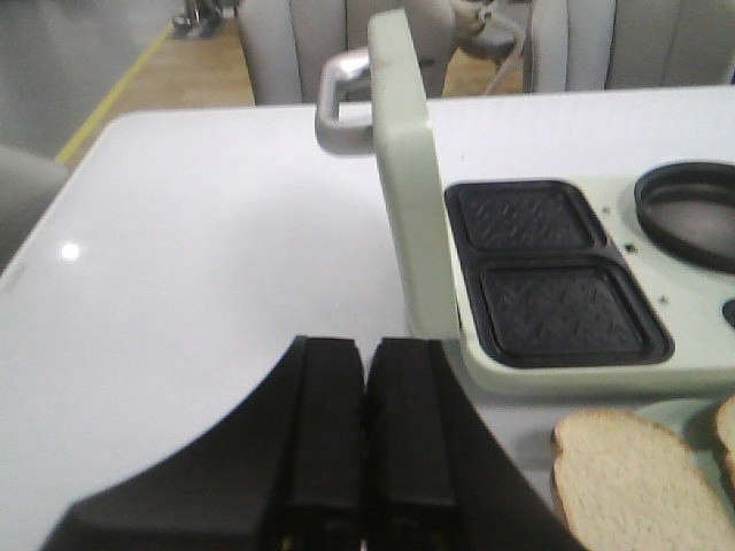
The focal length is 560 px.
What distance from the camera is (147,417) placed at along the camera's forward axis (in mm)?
441

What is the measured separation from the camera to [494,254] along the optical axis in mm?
494

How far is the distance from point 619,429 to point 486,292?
136 millimetres

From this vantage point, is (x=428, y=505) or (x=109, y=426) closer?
(x=428, y=505)

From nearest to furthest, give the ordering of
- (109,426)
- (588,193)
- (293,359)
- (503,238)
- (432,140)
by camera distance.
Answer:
(293,359) < (432,140) < (109,426) < (503,238) < (588,193)

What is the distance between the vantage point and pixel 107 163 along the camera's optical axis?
755mm

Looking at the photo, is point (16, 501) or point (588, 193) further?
point (588, 193)

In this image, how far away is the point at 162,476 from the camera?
71mm

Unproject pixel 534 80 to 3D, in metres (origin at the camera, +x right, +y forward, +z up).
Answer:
(0.364, 1.242, 0.371)

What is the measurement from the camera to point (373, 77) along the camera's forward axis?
1.179 feet

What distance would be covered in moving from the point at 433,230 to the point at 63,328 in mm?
386

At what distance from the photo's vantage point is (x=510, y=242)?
0.51 m

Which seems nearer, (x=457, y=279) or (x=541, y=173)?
(x=457, y=279)

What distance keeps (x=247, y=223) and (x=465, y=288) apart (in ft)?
0.95

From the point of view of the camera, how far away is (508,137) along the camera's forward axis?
793 millimetres

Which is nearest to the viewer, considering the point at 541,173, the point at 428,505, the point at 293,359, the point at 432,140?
the point at 428,505

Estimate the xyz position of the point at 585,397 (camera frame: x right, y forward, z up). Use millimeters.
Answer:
(169, 442, -115)

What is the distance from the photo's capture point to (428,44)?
1306 millimetres

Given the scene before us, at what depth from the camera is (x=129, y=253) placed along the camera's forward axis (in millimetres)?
604

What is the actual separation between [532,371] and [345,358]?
0.32 metres

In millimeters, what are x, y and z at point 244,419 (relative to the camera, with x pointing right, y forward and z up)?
(-19, 84, -25)

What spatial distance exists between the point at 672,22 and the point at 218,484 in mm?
1468

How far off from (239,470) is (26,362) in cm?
50.5
